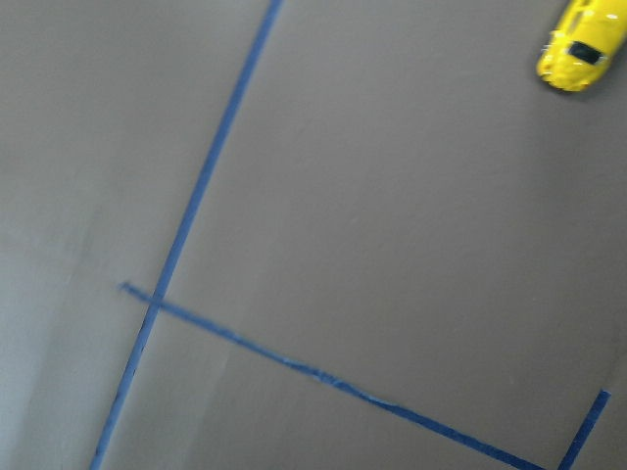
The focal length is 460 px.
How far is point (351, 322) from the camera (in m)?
0.41
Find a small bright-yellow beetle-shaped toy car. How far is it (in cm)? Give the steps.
Location: (589, 34)
Edge pixels: (558, 24), (611, 56)
Span in pixels = sqrt((611 - 558)**2 + (56 - 24)**2) = 62 px
Real span ~ 4.7 cm
Distance from the camera = focal length * real span / span in pixels = 460 * 4.7 / 62 = 34.9 cm
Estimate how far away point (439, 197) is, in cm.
38.5
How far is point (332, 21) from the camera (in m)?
0.38
